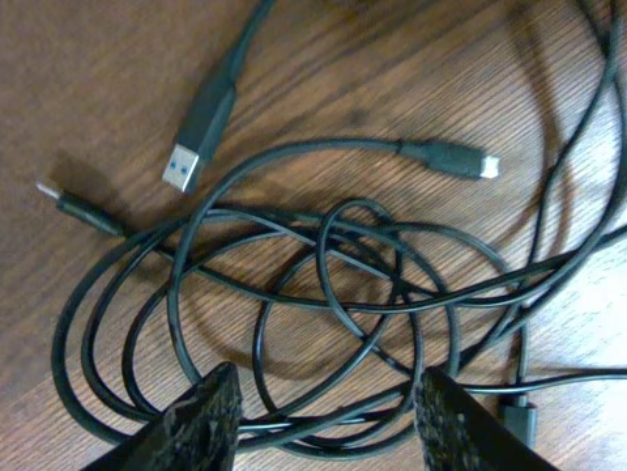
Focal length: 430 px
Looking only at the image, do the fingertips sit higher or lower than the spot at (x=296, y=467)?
The fingertips are higher in the image.

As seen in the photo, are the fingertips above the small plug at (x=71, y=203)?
No.

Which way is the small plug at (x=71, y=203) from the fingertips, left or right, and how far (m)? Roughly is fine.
About 0.09 meters left, I think.

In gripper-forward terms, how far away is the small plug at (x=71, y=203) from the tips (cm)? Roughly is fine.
6 centimeters more.

